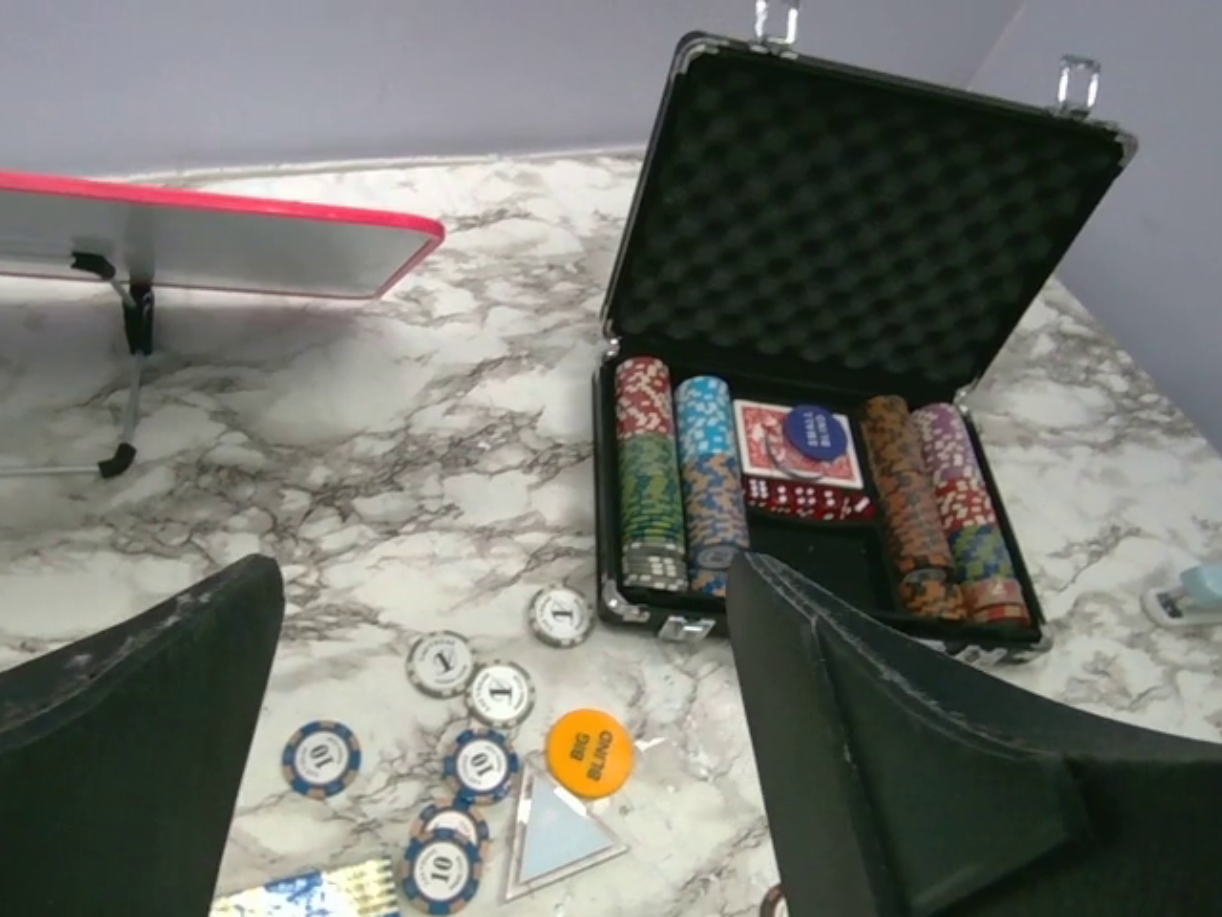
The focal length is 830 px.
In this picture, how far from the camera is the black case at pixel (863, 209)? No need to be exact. About 545 mm.
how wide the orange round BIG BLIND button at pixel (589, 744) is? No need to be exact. About 49 mm.
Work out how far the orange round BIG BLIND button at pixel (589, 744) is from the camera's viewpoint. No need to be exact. About 465 mm.
